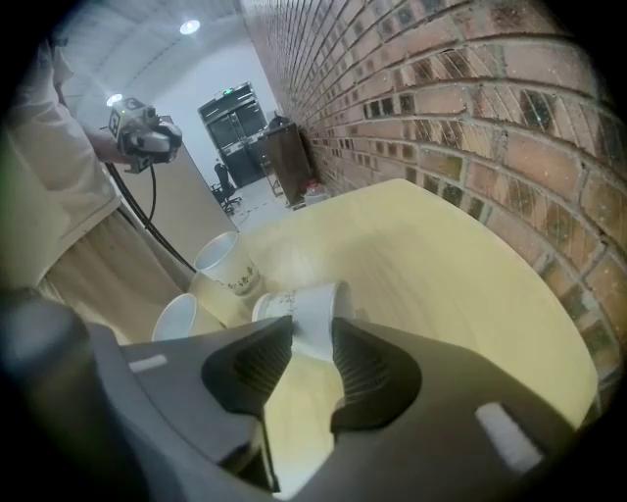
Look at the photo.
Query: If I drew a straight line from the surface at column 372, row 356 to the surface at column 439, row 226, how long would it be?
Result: 24.9 centimetres
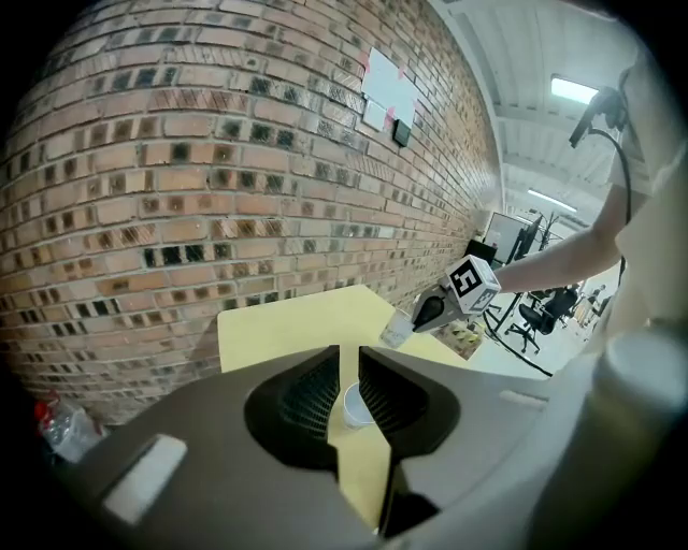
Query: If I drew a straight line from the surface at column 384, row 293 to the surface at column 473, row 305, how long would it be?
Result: 78.1 centimetres
